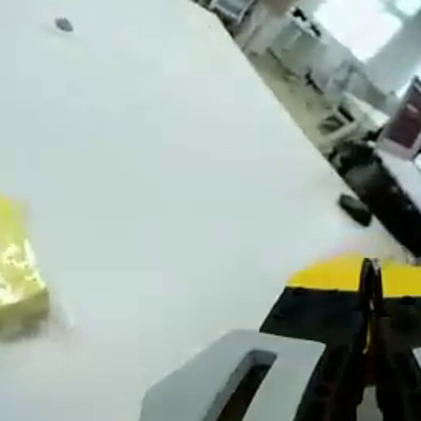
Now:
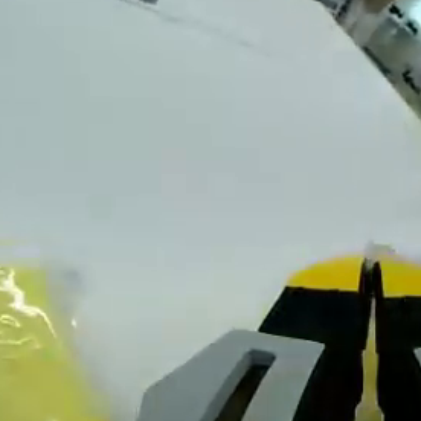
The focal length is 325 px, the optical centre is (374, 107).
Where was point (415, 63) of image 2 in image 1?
[317, 65]
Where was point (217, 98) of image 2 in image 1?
[115, 107]
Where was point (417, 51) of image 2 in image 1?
[319, 53]
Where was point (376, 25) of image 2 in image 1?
[279, 28]
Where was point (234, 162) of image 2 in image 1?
[125, 152]
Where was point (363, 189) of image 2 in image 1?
[222, 174]
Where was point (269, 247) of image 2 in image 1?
[146, 207]
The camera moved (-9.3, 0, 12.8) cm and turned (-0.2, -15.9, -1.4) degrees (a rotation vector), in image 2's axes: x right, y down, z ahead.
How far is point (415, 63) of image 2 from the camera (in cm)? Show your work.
Match in image 1: (317, 65)
Lens distortion: small
Corrected for the turn = (317, 65) rotated by (0.2, 15.9, 1.4) degrees = (409, 64)
Disparity in x = 409 - 415 = -6 px, too small to triangulate
Depth by eye ≈ 479.4 cm
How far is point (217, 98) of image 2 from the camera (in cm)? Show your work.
Match in image 1: (115, 107)
Lens distortion: too large to triangulate
Depth by eye ≈ 31.3 cm
